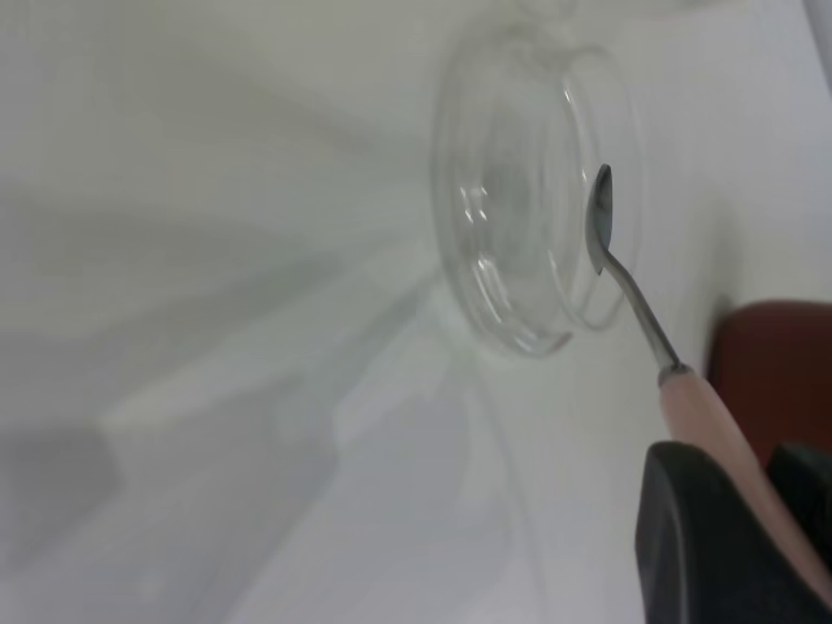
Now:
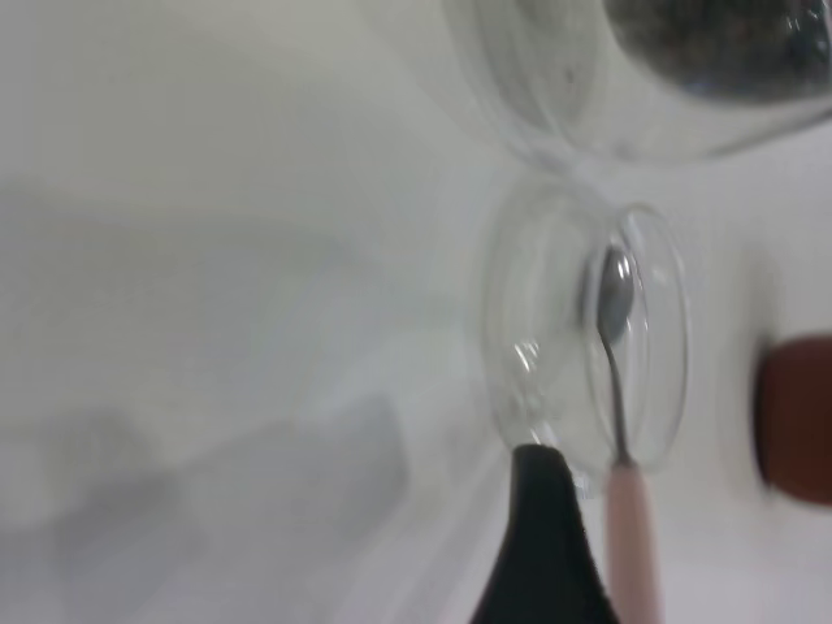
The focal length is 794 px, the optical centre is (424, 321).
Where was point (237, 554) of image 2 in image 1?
[182, 213]
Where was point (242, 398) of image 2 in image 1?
[206, 64]
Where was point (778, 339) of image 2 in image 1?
[738, 304]
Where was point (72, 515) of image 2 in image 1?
[22, 83]
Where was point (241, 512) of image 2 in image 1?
[191, 175]
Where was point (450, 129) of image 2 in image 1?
out of view
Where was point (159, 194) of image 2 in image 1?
out of view
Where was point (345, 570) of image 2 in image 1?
[288, 288]
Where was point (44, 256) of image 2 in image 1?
out of view
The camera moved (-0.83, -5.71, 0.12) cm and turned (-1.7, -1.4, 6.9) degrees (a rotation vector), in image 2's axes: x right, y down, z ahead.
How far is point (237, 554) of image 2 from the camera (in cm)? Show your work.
In image 1: (182, 213)
Lens distortion: small
Without the rotation = (182, 213) rotated by (1.7, 1.4, -6.9) degrees = (190, 218)
Disparity in y = 218 - 554 = -336 px
Pixels from centre = 218 - 321 = -103 px
Depth = (focal length * move down - pixels from centre * move ahead) / disparity = (794 * (-5.71) - (-103) * 0.12) / (-336) = (-4533.74 - (-12.36)) / (-336) = -4521.38 / (-336) = 13.5 cm
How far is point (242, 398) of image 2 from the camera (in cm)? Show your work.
In image 1: (206, 64)
Lens distortion: small
Without the rotation = (206, 64) rotated by (1.7, 1.4, -6.9) degrees = (194, 67)
Disparity in y = 67 - 398 = -331 px
Pixels from centre = 67 - 321 = -254 px
Depth = (focal length * move down - pixels from centre * move ahead) / disparity = (794 * (-5.71) - (-254) * 0.12) / (-331) = (-4533.74 - (-30.48)) / (-331) = -4503.26 / (-331) = 13.6 cm
